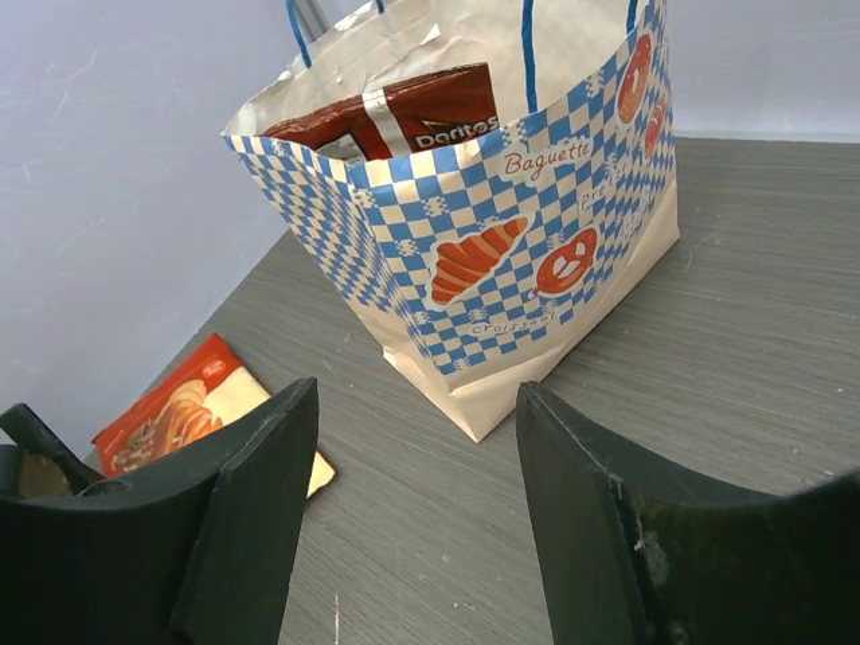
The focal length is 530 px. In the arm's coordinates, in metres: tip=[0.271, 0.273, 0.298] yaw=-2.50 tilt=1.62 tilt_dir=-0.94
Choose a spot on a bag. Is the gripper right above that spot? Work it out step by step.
Bag: at (479, 254)
Where the gripper would land: (584, 627)
Offset right in the picture: about 0.004 m
Offset up in the picture: about 0.148 m
Picture right, in the arm's axes = (cos(yaw), sin(yaw)) = (cos(-2.50), sin(-2.50)) = (-0.801, -0.598)
Picture up, in the arm's axes = (-sin(yaw), cos(yaw)) = (0.598, -0.801)
Move = offset right * picture right + offset up * picture up = 0.004 * (-0.801, -0.598) + 0.148 * (0.598, -0.801) = (0.085, -0.121) m
New position = tip + move = (0.271, 0.273) + (0.085, -0.121) = (0.356, 0.152) m
Distance to move = sqrt(0.085^2 + (-0.121)^2) = 0.148 m
Lined up (within 0.02 m)? 0.148 >= 0.02, so no
